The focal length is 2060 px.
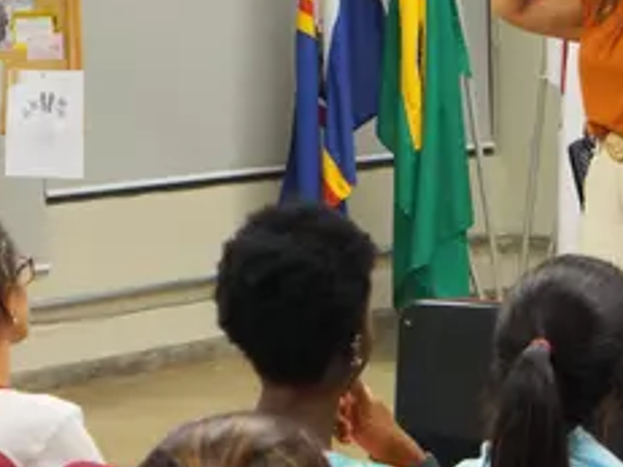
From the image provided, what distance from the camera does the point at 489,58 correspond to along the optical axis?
8117 mm

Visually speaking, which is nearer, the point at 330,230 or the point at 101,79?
the point at 330,230

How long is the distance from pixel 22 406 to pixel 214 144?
4.27 m

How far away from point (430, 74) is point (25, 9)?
1531 millimetres

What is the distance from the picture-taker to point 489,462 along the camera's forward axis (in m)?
2.28

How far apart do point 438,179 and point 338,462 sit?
4.58 metres

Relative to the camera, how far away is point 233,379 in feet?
22.9

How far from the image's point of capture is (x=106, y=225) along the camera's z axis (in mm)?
7022

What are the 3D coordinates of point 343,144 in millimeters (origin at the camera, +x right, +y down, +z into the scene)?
(113, -307, 7155)

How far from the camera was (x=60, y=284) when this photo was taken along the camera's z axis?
22.8 feet

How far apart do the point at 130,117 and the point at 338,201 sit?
30.3 inches

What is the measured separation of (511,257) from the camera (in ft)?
26.9

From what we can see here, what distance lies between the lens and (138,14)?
7009 millimetres

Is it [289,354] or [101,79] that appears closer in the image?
[289,354]

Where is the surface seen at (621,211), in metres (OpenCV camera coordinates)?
(0.68, -0.05, 4.50)

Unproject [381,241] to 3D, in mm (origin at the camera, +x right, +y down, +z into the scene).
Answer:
(266, 31, 7830)

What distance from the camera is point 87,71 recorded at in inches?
272

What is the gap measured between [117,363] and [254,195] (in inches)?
30.6

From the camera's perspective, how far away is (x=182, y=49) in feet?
23.4

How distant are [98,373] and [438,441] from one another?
3.53m
